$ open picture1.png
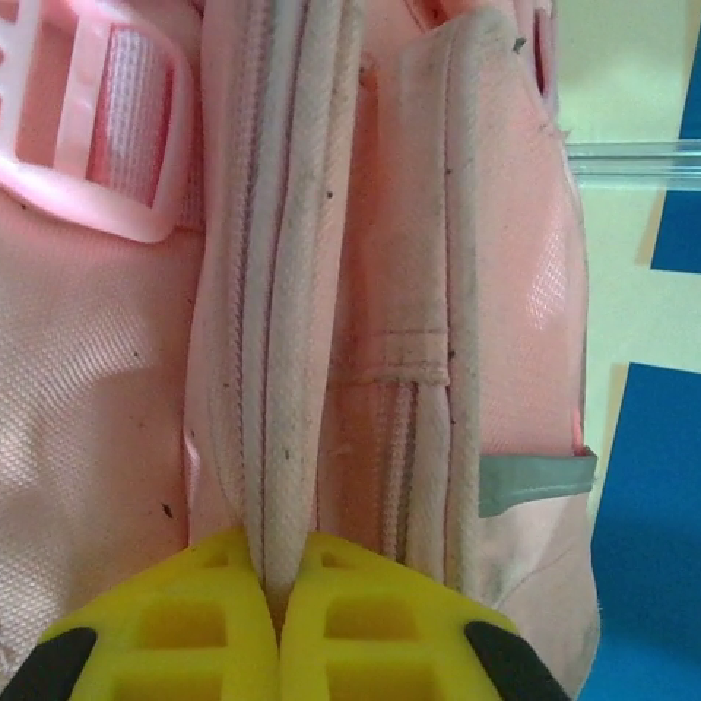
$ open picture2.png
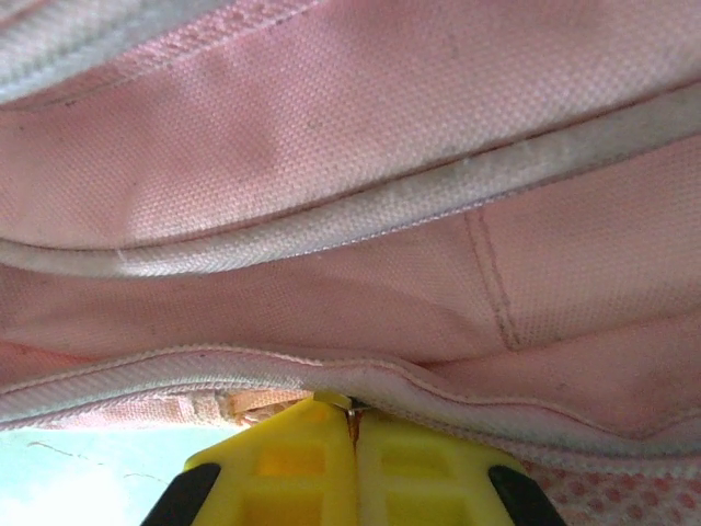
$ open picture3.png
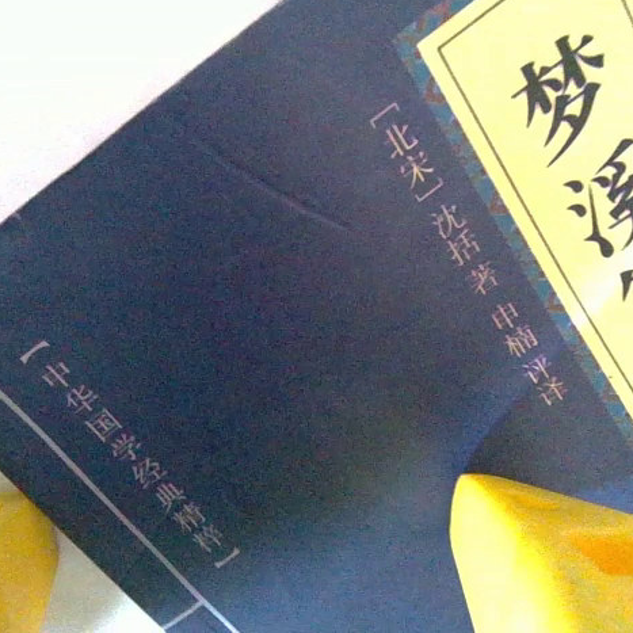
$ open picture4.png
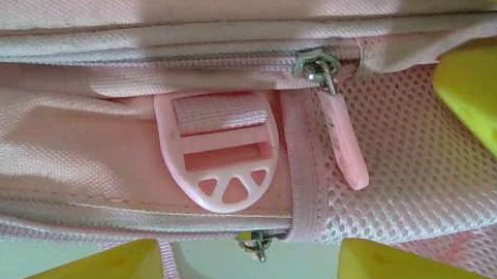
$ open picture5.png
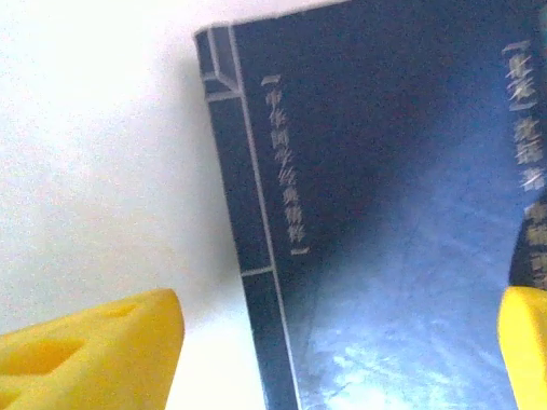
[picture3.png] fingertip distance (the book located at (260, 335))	3.3 centimeters
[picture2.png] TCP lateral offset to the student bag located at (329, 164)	0.4 centimeters to the left
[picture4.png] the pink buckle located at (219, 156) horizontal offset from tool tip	0.8 centimeters to the left
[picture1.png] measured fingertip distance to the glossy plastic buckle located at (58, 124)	7.5 centimeters
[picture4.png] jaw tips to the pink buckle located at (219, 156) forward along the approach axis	2.4 centimeters
